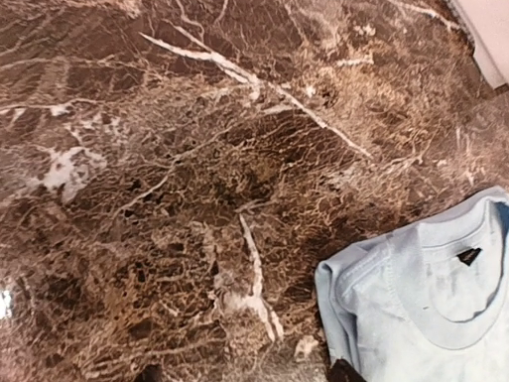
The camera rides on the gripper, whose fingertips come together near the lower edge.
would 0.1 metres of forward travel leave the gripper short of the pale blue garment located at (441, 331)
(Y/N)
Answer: N
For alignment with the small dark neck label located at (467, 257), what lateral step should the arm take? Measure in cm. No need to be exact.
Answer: Estimate: 16 centimetres to the right.
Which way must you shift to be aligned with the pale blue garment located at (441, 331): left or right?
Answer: From what I can see, right.
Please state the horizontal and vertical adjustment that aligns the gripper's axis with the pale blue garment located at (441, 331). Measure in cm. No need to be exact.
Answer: The gripper should go 13 centimetres to the right and 7 centimetres down.
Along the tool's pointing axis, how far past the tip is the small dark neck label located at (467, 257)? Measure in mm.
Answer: Around 108 millimetres to go.
